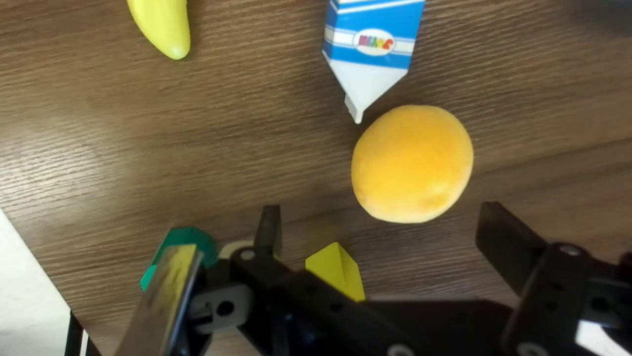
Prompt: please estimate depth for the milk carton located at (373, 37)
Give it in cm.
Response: around 16.7 centimeters

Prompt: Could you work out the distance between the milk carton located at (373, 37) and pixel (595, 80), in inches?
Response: around 6.0 inches

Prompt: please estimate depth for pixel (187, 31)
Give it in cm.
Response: around 19.1 centimeters

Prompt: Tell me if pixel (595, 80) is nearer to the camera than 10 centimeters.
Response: nope

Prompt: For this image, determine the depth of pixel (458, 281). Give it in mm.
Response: around 290 millimeters

